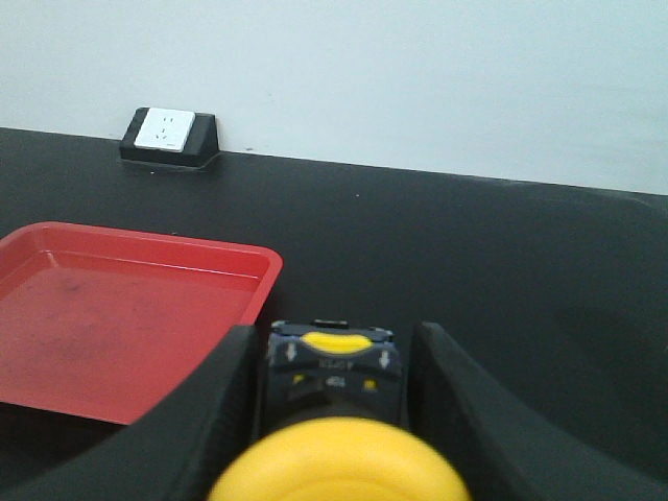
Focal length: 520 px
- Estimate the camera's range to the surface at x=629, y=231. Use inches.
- I'd estimate 29.1in.
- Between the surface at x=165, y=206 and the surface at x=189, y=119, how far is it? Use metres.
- That's roughly 0.223m.
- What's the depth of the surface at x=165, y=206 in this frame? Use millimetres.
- Roughly 762mm from the viewpoint.
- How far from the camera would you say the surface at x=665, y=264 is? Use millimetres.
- 666mm from the camera.
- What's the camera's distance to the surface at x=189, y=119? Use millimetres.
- It's about 916mm away.
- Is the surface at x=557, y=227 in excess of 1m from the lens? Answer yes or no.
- No
